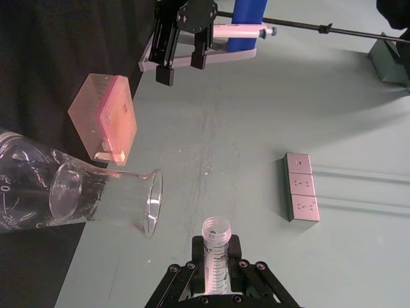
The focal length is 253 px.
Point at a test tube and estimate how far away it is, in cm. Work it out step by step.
Pixel: (216, 257)
Edges: (204, 255), (227, 255)
Apparent span = 227 - 204 = 23 px
True span: about 1.4 cm
Depth = focal length * true span / apparent span = 253 * 1.4 / 23 = 15.4 cm
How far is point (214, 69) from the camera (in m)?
1.172
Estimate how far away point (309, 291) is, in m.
0.696
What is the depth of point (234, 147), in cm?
94.0
